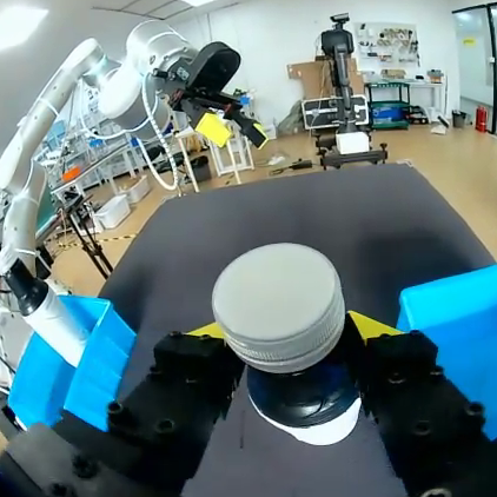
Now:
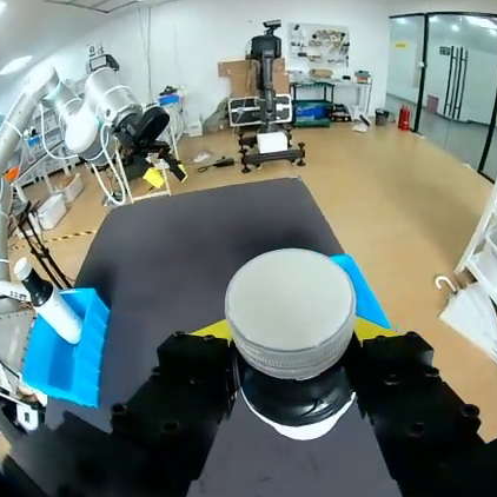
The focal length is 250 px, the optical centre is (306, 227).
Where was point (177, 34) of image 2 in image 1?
[240, 38]
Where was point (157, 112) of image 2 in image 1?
[219, 47]
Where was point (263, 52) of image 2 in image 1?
[335, 46]
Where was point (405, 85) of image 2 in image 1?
[478, 83]
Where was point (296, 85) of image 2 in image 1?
[370, 85]
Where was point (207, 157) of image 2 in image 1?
[283, 159]
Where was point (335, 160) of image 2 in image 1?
[418, 162]
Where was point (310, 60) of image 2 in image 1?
[381, 60]
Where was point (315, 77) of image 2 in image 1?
[388, 77]
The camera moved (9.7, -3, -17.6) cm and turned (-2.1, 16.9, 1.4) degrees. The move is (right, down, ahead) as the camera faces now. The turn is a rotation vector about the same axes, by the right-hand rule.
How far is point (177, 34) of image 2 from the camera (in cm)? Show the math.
Match in image 1: (240, 38)
Lens distortion: too large to triangulate
Depth by eye ≈ 265.0 cm
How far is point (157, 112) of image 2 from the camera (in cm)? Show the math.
Match in image 1: (219, 47)
Lens distortion: too large to triangulate
Depth by eye ≈ 38.9 cm
